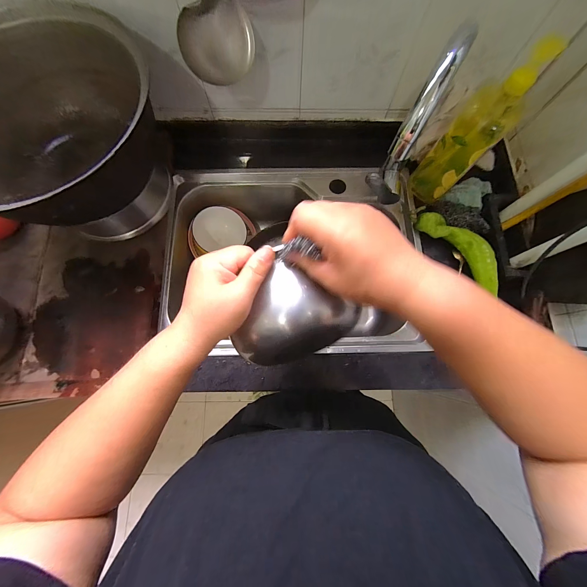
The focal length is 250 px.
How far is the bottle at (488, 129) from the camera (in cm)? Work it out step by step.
Edges: (561, 36), (415, 197)
Real size ≈ 38.5 cm
Size in the image = sqrt((561 - 415)^2 + (197 - 36)^2) = 217 px
Distance from the camera = focal length * real size / size in the image = 250 * 38.5 / 217 = 44.4 cm
